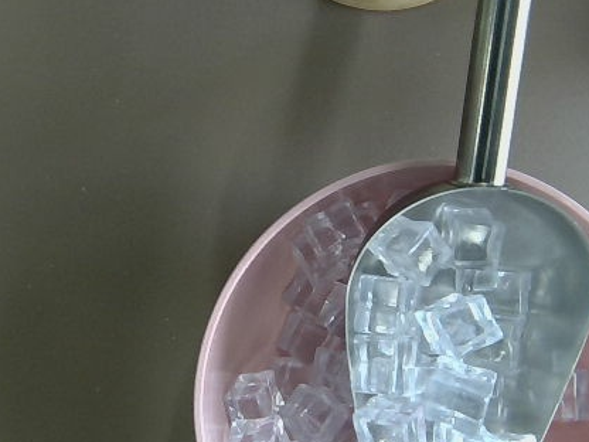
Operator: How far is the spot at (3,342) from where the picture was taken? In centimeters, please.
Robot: 33.9
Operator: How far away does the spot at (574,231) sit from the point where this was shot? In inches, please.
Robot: 10.2
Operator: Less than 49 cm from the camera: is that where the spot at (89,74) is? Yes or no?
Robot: yes
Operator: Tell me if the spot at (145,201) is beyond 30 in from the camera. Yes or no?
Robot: no
